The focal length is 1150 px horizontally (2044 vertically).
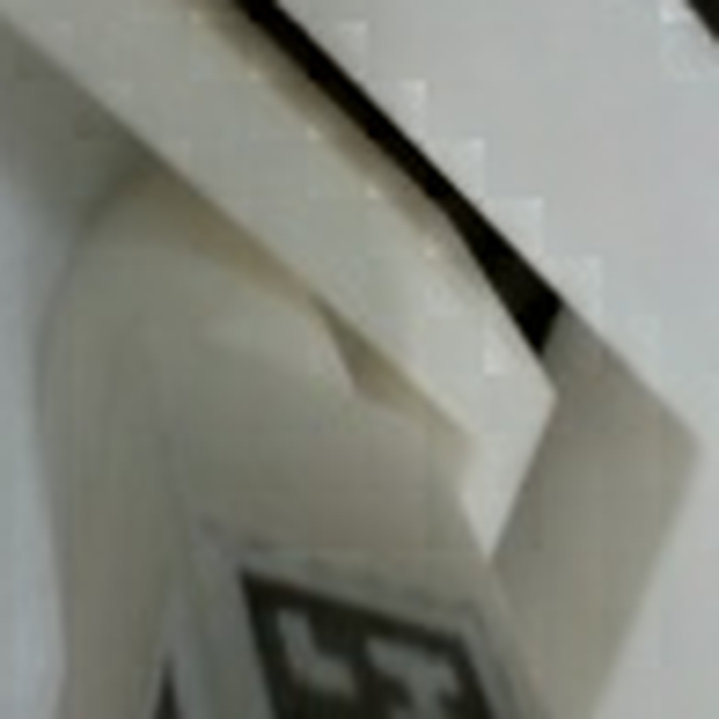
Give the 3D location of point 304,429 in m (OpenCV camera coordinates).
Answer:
(-0.005, 0.004, 0.107)

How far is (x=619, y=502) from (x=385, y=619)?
55mm

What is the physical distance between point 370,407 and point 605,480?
3.6 cm

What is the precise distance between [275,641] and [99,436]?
0.03 metres

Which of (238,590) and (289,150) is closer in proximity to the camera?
(238,590)

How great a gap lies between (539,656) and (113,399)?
59 millimetres

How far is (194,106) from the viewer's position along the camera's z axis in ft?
0.35

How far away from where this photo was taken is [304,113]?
111mm

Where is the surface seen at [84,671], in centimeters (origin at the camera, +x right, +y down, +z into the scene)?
(-2.5, 1.6, 10.3)

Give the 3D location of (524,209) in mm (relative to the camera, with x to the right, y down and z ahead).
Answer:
(17, -9, 118)

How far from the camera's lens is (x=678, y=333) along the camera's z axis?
0.13 meters

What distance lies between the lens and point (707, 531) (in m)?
0.14

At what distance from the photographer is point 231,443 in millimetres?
100

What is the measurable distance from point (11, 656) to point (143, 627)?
5.6 cm

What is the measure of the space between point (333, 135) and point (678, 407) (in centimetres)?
4.5

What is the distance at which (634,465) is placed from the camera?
0.14 m

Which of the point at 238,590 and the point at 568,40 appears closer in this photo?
the point at 238,590

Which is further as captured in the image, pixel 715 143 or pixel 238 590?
pixel 715 143

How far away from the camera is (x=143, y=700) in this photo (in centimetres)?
8.7

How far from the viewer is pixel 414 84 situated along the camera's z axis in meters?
0.11

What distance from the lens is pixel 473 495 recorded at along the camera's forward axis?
0.408 feet
